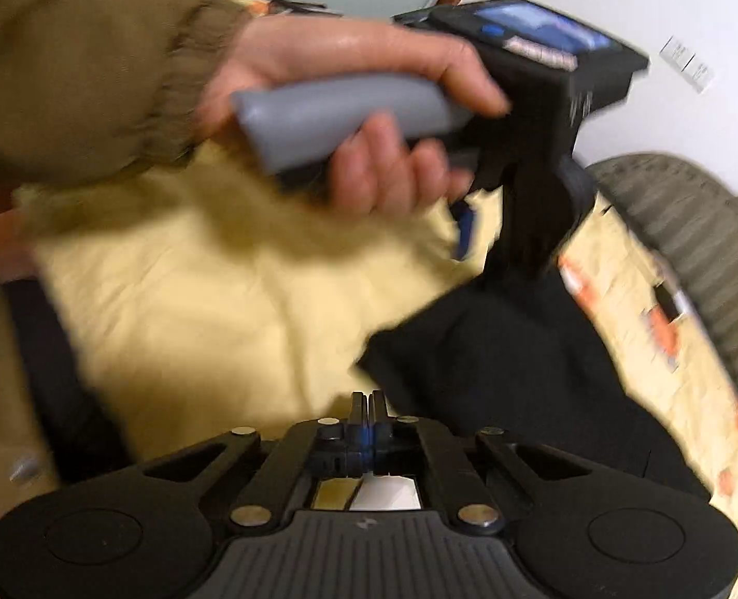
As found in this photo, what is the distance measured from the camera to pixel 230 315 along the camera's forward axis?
19.0cm

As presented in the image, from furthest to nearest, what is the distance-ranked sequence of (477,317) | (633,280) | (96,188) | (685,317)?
(685,317), (633,280), (477,317), (96,188)

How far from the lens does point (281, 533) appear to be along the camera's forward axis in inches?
2.00

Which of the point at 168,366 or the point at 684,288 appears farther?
the point at 684,288

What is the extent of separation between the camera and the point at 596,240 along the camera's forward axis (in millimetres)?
540

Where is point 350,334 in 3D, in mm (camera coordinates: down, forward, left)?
(20, 224, 11)

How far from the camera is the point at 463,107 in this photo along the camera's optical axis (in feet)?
0.477

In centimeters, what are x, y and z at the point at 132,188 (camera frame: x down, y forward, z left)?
(-7.2, 20.7, 15.0)

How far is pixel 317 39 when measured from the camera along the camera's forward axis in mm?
115

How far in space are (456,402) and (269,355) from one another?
107 mm

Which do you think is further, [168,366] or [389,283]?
[389,283]

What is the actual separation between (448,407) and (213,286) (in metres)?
0.144

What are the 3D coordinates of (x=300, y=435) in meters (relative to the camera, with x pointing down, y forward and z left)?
(0.033, 0.090, 0.017)

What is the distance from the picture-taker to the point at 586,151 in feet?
3.419

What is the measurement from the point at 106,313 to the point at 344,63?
0.159 m

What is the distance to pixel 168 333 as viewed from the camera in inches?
6.65

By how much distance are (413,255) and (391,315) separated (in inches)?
2.56

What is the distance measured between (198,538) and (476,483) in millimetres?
49

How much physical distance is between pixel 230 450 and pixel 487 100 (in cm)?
14.9

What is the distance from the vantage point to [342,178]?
13.4cm

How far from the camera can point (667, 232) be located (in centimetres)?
91.0

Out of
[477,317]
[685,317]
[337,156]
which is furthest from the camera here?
[685,317]

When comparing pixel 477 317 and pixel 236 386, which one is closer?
pixel 236 386
